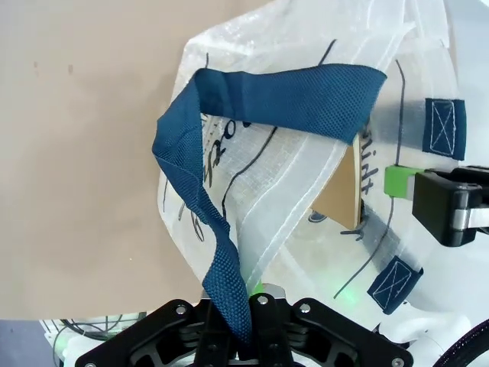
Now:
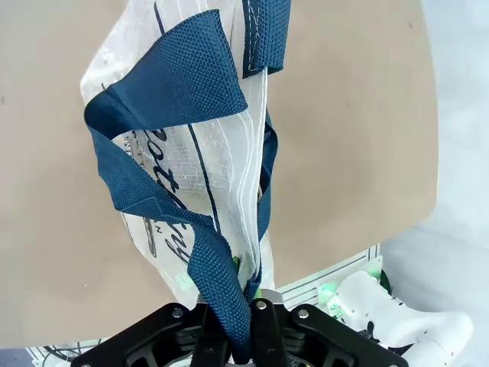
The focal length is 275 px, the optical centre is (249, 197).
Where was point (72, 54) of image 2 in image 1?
[152, 37]
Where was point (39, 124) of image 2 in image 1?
[109, 97]
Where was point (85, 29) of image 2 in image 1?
[168, 16]
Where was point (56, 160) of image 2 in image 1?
[122, 135]
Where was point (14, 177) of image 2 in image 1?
[73, 144]
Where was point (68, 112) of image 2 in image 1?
[142, 91]
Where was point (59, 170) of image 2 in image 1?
[124, 144]
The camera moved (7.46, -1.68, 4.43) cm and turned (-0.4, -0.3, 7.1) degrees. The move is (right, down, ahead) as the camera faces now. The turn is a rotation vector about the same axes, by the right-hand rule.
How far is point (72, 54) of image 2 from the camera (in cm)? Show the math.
In image 1: (152, 37)
Lens distortion: too large to triangulate
Estimated depth ≈ 27.3 cm
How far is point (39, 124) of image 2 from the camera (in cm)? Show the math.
In image 1: (109, 97)
Lens distortion: too large to triangulate
Estimated depth ≈ 28.2 cm
